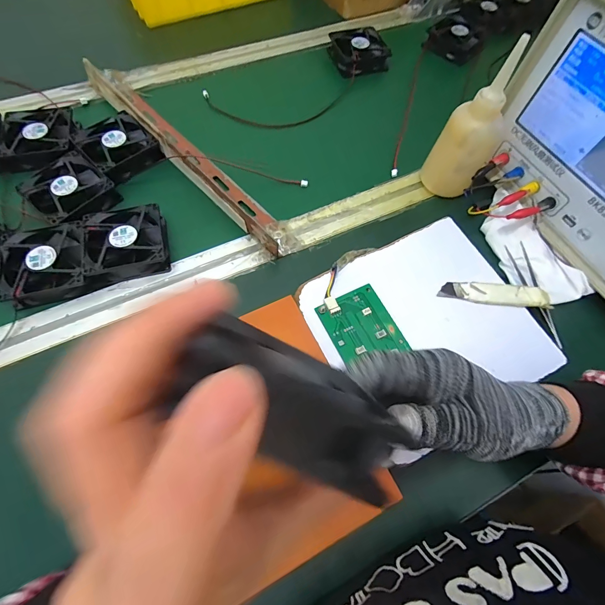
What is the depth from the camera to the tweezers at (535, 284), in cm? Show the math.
Edge pixels: (519, 245), (563, 347)
Real size across the line of sight ≈ 11.9 cm
Apparent size = √((563 − 519)² + (347 − 245)²) = 111 px
Focal length ≈ 340 px
Distance from the camera = focal length × real size / apparent size = 340 × 11.9 / 111 = 36.5 cm
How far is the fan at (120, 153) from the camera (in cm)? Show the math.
Edge pixels: (91, 160), (145, 128)
Real size across the line of sight ≈ 7.9 cm
Apparent size = √((145 − 91)² + (160 − 128)²) = 63 px
Distance from the camera = focal length × real size / apparent size = 340 × 7.9 / 63 = 42.6 cm
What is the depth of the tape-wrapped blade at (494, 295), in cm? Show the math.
Edge pixels: (439, 290), (549, 298)
Real size across the line of sight ≈ 11.6 cm
Apparent size = √((549 − 439)² + (298 − 290)²) = 110 px
Distance from the camera = focal length × real size / apparent size = 340 × 11.6 / 110 = 35.9 cm
